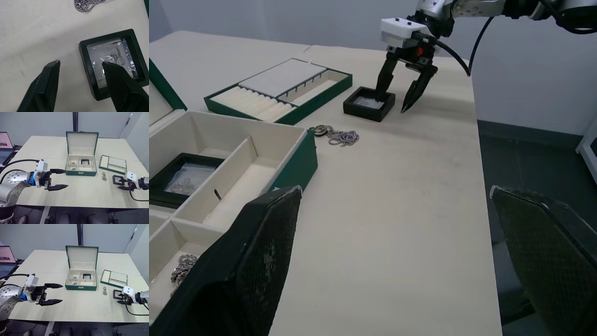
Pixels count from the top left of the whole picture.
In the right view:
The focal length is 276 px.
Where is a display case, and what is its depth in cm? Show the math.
Location: (368, 103)
Edge pixels: (347, 99), (391, 109)
Size in pixels = √((391 − 347)² + (109 − 99)²) = 45 px
Physical size ≈ 7.4 cm
Depth = focal length × physical size / size in pixels = 276 × 7.4 / 45 = 45.4 cm
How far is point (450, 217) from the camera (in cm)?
30.2
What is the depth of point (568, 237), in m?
0.06
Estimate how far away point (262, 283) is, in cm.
6.6
